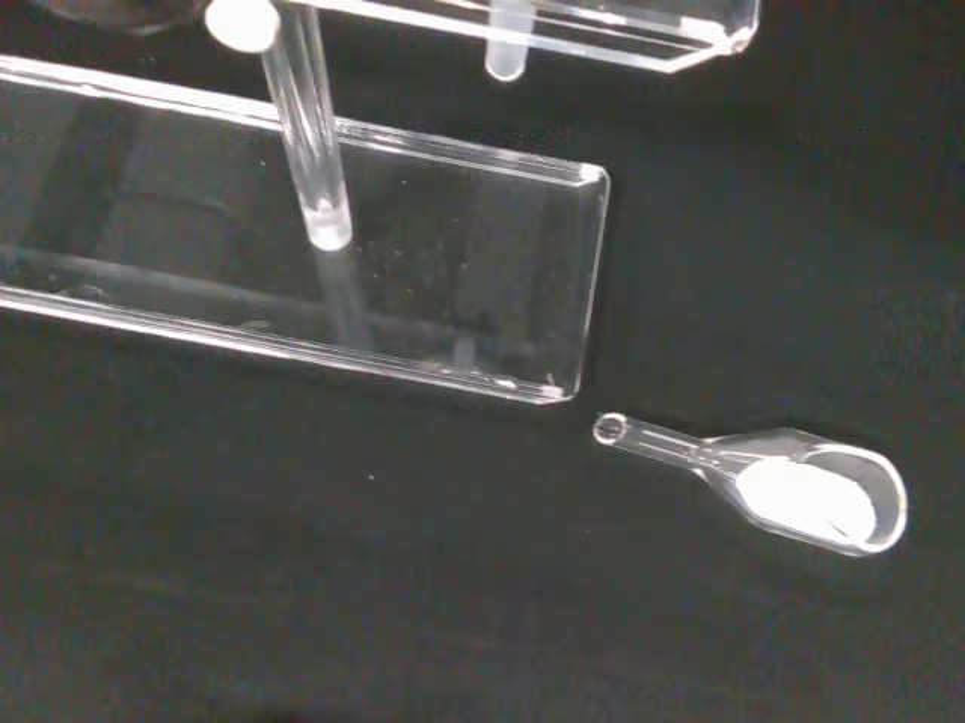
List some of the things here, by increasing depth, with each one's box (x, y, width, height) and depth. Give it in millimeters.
- clear test tube: [205, 0, 148, 252], 223 mm
- white powder: [736, 459, 140, 85], 318 mm
- clear plastic scoop: [594, 413, 314, 144], 319 mm
- clear acrylic rack: [0, 0, 758, 404], 341 mm

